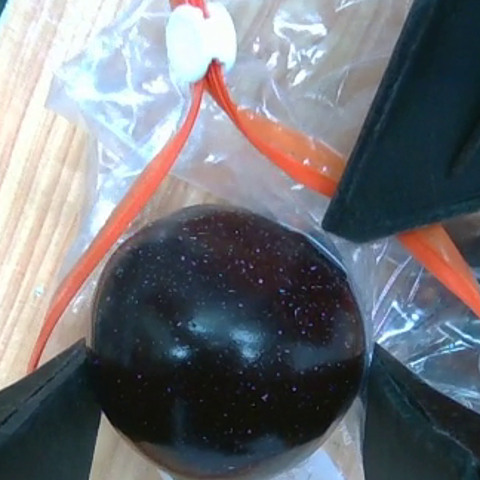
Seen from behind a backlit sign showing this photo, does the orange zip strip located at (307, 159) appear to the left or right of the dark purple fruit located at (231, 347)?
Answer: left
If you slide a card upward over the picture from the bottom, which of the orange zip strip located at (307, 159) or the dark purple fruit located at (231, 347) disappears later?
Answer: the orange zip strip
To crop away whatever lies beyond the orange zip strip located at (307, 159), on the side opposite the dark purple fruit located at (231, 347), which edge of the image would you trim, left or right?
Answer: right
